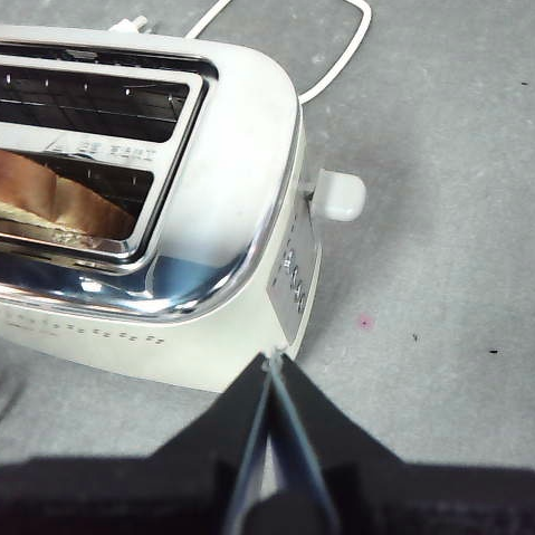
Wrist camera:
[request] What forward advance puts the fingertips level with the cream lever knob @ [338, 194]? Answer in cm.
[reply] 15.2 centimeters
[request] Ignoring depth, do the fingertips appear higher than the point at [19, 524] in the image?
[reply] Yes
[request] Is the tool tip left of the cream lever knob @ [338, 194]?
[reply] Yes
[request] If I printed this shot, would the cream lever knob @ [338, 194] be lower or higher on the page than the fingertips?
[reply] Higher
